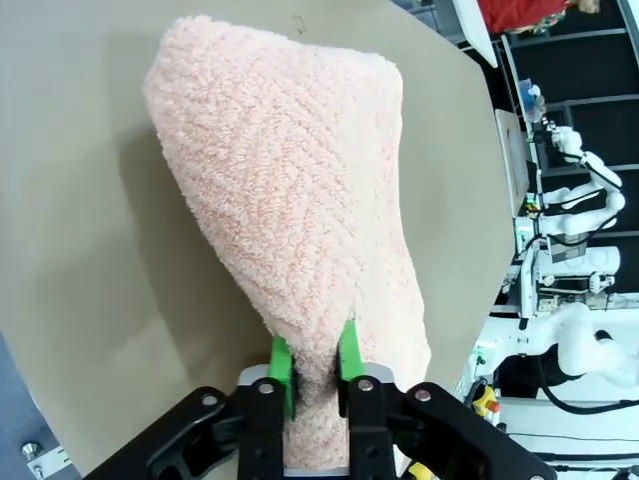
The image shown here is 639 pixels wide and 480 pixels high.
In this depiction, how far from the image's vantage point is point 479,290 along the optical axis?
65.9 cm

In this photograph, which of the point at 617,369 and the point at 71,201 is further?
the point at 617,369

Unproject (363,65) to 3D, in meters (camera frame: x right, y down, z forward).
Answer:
(0.023, -0.092, 0.169)

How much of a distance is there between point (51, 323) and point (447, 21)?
1.275 metres

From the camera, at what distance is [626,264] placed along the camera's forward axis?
3.552 meters

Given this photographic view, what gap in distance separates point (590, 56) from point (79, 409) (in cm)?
515.9

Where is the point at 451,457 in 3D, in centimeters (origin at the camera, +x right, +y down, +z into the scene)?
(3.7, 6.0, 8.5)

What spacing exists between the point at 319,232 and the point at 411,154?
0.330m

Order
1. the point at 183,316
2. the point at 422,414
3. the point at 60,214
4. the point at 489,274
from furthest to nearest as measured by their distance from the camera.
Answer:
1. the point at 489,274
2. the point at 183,316
3. the point at 60,214
4. the point at 422,414

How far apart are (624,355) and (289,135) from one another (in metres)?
1.177

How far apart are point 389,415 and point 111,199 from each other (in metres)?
0.153

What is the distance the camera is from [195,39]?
0.111 meters

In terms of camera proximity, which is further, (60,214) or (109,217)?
(109,217)

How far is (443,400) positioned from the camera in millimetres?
98

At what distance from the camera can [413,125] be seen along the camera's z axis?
17.55 inches

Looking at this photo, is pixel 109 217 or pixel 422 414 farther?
pixel 109 217

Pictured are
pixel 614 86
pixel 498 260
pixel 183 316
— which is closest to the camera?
pixel 183 316

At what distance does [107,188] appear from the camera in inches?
6.08

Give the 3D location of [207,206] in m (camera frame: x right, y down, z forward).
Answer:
(-0.039, -0.014, 0.124)

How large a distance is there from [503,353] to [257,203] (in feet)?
3.426

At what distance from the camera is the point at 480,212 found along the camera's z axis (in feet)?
2.276

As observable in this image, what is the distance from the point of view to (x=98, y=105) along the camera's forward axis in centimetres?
14.9

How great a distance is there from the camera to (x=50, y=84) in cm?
12.7
